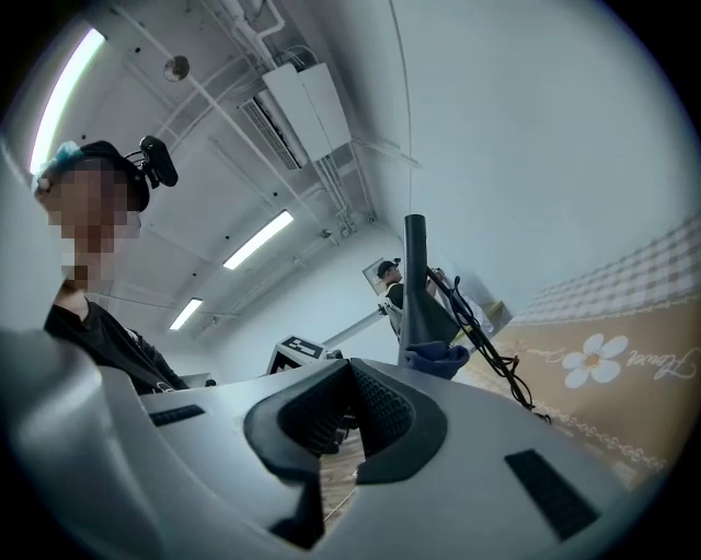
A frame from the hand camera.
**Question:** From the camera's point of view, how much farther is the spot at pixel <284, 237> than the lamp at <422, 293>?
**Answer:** 2.55 m

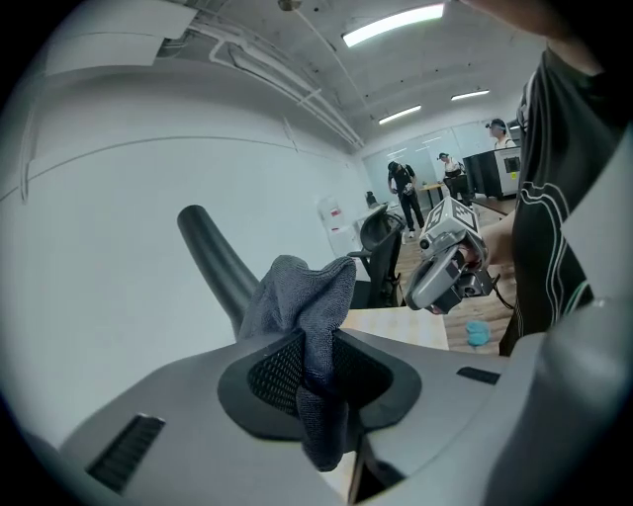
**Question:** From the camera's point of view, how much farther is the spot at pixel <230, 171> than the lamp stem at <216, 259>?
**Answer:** 0.88 m

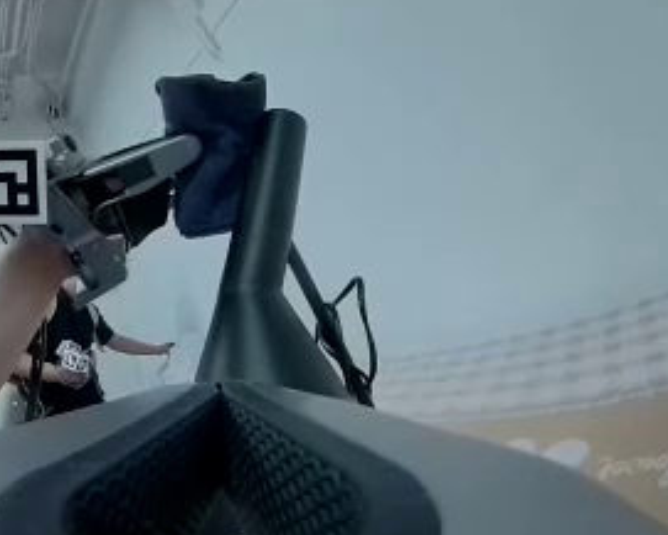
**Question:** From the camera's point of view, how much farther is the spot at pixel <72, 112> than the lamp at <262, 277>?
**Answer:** 2.09 m

